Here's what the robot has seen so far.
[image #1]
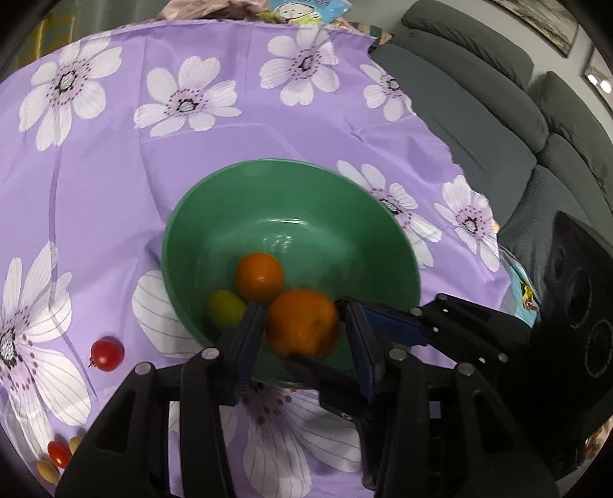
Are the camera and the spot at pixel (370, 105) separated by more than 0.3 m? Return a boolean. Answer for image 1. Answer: true
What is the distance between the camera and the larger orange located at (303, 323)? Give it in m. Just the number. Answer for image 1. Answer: 0.106
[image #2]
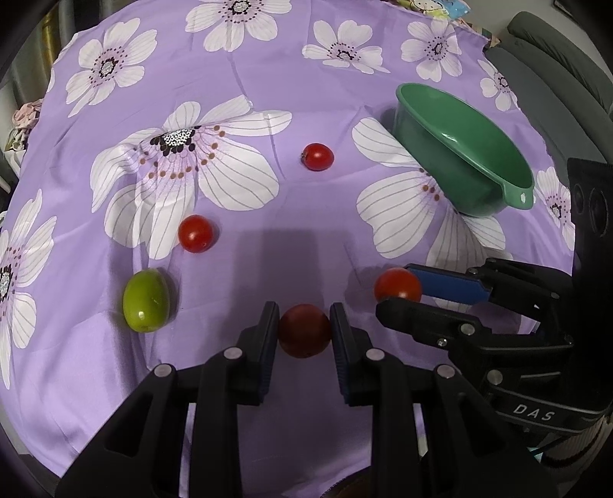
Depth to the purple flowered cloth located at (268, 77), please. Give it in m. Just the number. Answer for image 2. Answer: 0.319
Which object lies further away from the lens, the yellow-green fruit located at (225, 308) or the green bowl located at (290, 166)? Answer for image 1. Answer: green bowl
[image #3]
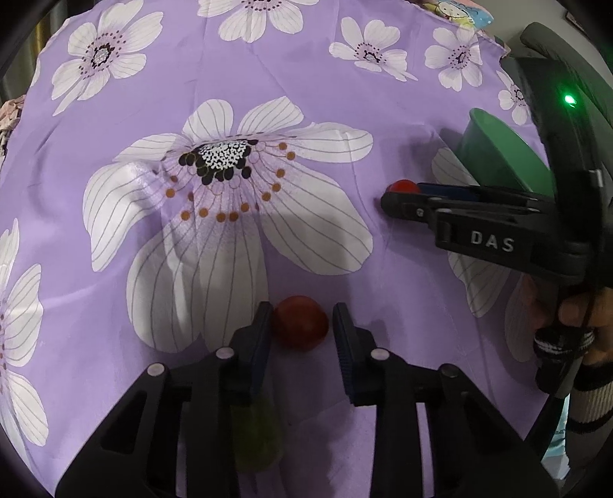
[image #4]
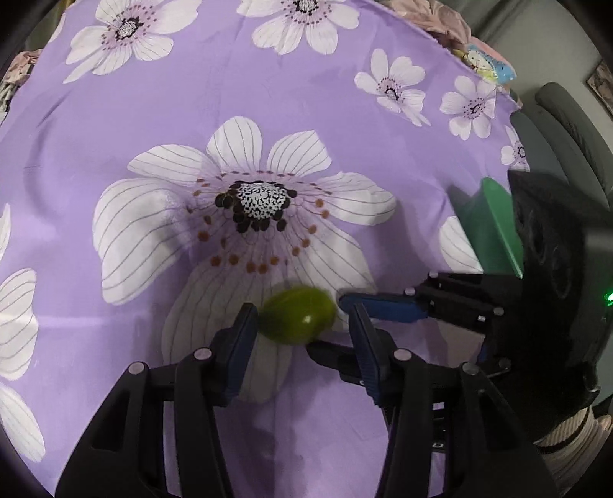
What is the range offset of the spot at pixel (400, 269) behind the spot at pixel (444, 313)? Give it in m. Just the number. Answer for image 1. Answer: 0.080
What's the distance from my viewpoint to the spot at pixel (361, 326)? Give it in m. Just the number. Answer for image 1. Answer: 0.096
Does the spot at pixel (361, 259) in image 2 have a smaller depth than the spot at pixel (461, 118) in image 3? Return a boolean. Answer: true
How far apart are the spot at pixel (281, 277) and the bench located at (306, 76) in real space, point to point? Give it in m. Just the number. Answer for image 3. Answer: 0.300
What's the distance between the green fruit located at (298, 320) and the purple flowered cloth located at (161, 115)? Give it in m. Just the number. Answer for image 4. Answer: 0.230
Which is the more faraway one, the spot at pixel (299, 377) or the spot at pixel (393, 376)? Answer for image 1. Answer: spot at pixel (299, 377)
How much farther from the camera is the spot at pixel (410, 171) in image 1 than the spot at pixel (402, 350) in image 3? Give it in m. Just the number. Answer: 0.406
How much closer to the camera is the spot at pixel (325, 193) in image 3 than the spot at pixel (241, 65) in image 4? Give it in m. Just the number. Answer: 0.093
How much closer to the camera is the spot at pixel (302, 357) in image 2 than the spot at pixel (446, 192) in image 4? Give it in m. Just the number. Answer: 0.180
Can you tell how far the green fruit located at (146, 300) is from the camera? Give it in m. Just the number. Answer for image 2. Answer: 0.114
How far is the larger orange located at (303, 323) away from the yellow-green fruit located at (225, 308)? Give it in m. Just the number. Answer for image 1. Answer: 0.086
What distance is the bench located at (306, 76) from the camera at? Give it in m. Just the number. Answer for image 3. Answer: 0.272
